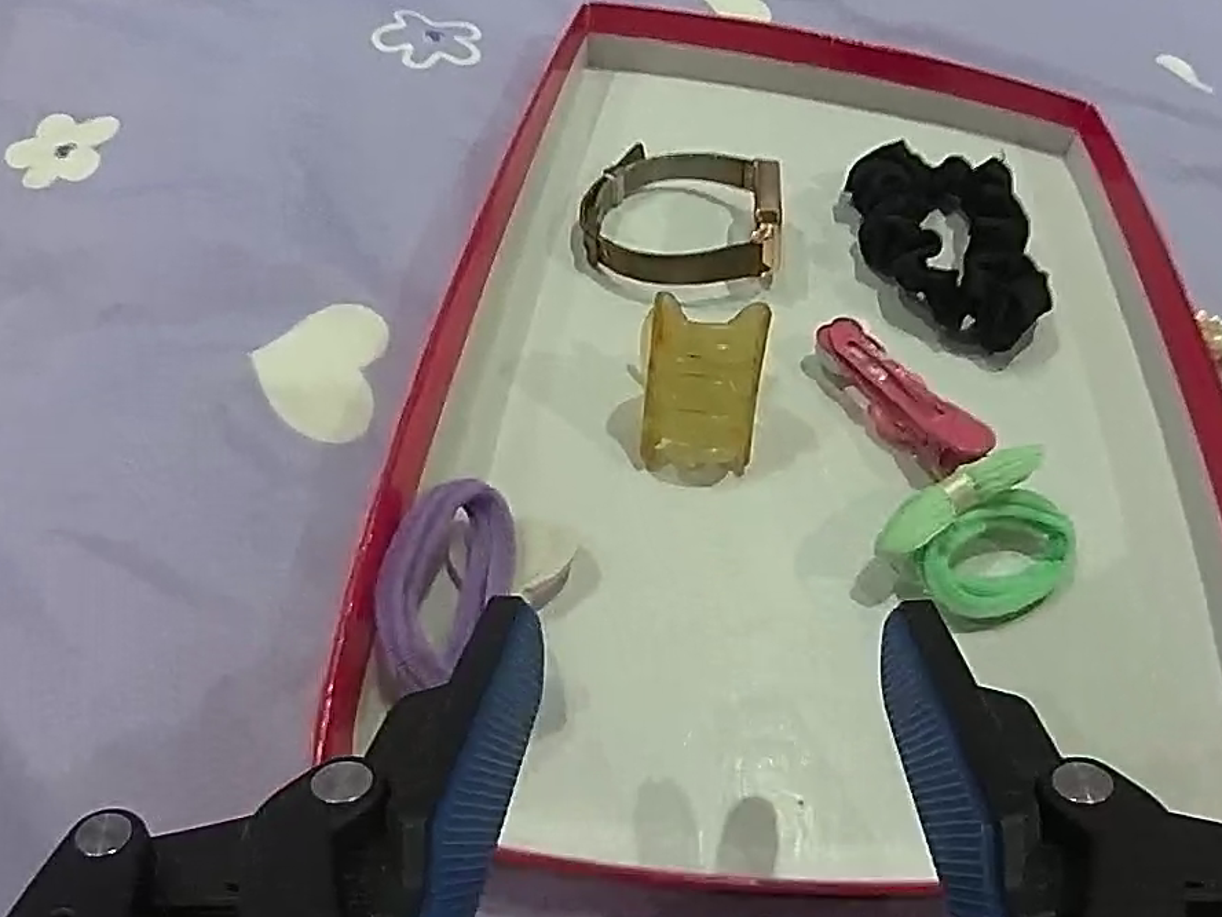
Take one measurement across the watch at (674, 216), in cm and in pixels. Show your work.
True size ≈ 6.0 cm
Opposite edges: (579, 206), (780, 229)
Size in the image = sqrt((780 - 579)^2 + (229 - 206)^2) = 202 px
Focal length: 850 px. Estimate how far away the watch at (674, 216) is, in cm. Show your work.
Distance = focal length * true size / size in the image = 850 * 6.0 / 202 = 25.2 cm
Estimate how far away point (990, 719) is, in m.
0.088
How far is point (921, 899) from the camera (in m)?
0.138
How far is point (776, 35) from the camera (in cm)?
30.3
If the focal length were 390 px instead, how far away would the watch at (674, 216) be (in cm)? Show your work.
Distance = focal length * true size / size in the image = 390 * 6.0 / 202 = 11.6 cm
